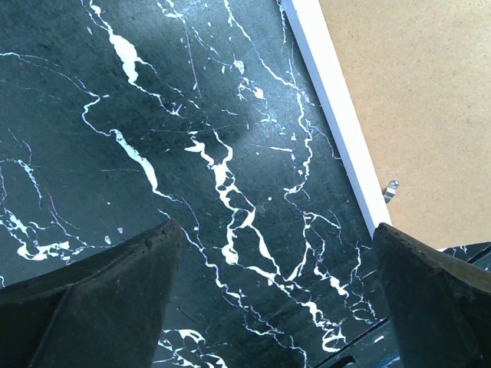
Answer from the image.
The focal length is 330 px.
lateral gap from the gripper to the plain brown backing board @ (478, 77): right 5.2 inches
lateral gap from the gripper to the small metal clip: right 3.7 inches
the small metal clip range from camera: 10.8 inches
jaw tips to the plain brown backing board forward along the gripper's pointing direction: 4.4 inches
